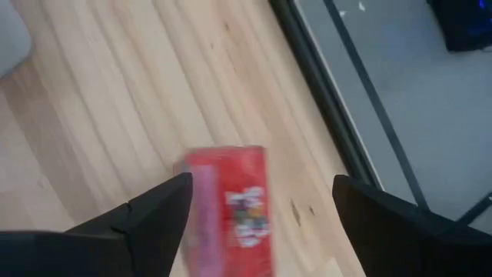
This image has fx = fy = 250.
Input: In the image from the wrist camera, what shift lines the gripper up on the red cereal carton at (226, 239)?
Options: left 0.8 inches / down 1.4 inches | left 0.8 inches / up 1.4 inches
Output: left 0.8 inches / down 1.4 inches
